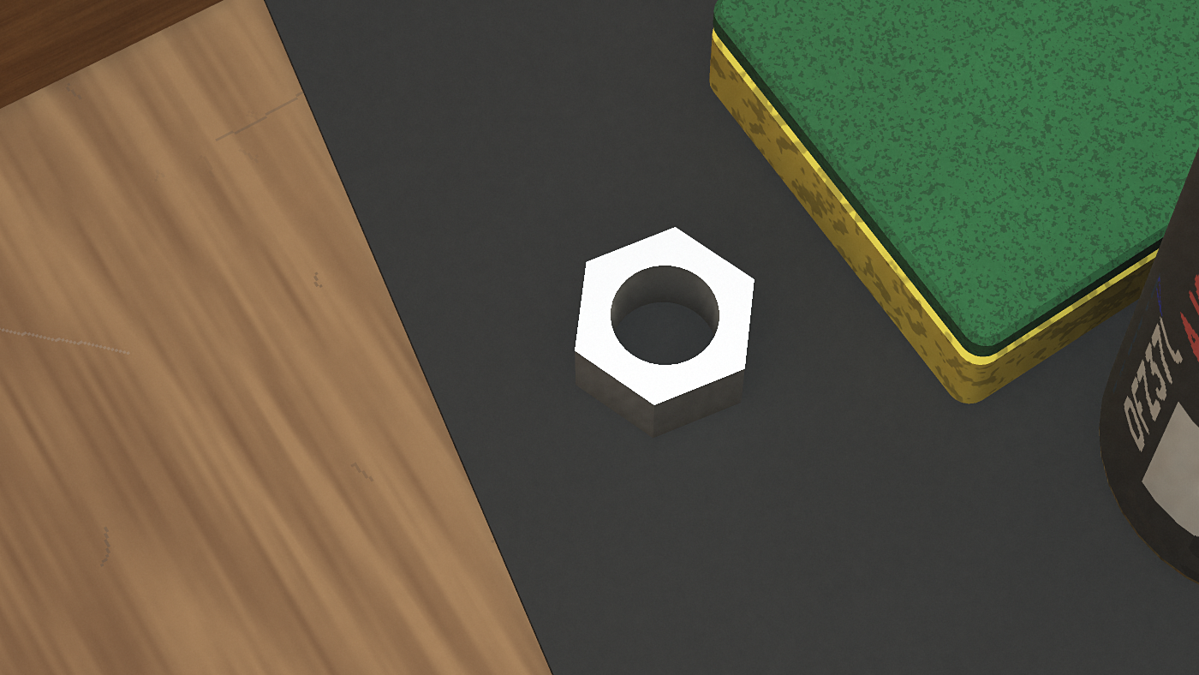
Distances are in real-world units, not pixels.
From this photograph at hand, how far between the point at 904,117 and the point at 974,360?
0.04 m

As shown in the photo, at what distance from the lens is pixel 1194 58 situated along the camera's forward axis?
1.509ft

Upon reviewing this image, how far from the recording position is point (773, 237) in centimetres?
47.6

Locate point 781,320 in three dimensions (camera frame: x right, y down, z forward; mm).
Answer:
(28, -3, 470)

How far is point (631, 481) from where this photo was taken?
18.09 inches

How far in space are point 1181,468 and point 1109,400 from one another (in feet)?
0.09

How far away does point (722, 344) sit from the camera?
454 millimetres

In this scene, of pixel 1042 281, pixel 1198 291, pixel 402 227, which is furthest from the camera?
pixel 402 227

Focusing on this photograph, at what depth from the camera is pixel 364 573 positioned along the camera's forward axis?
456 millimetres

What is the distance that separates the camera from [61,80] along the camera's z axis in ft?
1.61

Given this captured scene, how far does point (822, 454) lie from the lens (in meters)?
0.46

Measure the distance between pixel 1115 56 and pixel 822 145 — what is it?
0.05 meters

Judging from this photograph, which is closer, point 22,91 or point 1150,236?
point 1150,236

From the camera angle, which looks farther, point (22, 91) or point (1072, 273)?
point (22, 91)

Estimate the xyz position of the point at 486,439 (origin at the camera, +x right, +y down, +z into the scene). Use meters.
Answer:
(-0.017, 0.016, 0.462)

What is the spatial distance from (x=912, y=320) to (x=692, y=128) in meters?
0.05

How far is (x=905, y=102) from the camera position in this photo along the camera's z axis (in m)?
0.46
